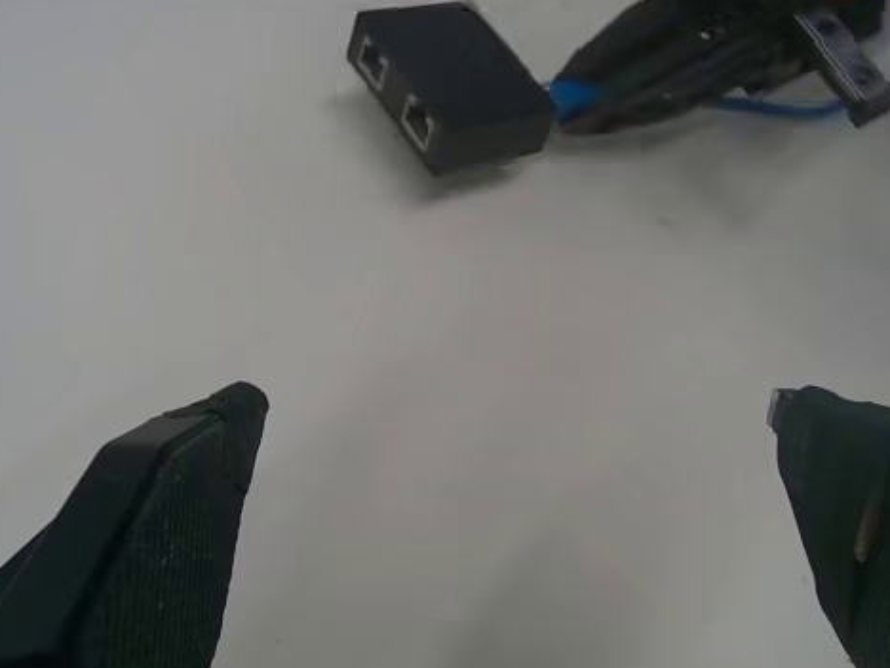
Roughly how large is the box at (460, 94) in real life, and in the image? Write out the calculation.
Real size ≈ 6.3 cm
Endpoints: (398, 8), (507, 159)
Size in the image = √((507 − 398)² + (159 − 8)²) = 186 px
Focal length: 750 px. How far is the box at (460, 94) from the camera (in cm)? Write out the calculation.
Distance = focal length × real size ÷ size in the image = 750 × 6.3 ÷ 186 = 25.4 cm
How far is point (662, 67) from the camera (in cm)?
24.9
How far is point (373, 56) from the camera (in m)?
0.23
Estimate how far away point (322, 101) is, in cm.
25.6
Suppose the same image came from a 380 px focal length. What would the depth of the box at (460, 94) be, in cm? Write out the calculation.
Distance = focal length × real size ÷ size in the image = 380 × 6.3 ÷ 186 = 12.9 cm
